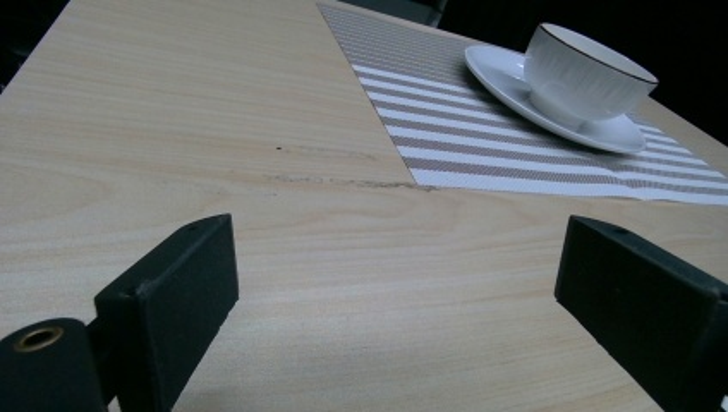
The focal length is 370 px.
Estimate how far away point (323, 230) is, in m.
0.165
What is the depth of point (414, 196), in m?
0.205
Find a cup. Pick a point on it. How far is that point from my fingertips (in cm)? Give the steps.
Where the fingertips would meet: pixel (395, 230), depth ≈ 11.4 cm
Cup: pixel (589, 84), depth ≈ 30.9 cm
Forward = object depth - fingertip depth = 30.9 - 11.4 = 19.5 cm
Right of the fingertips ≈ 17.9 cm
Down from the fingertips ≈ -10.9 cm
Straight-line distance = √(forward² + right² + down²) = √(19.5² + 17.9² + (-10.9)²) = 28.6 cm
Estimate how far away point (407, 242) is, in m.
0.177
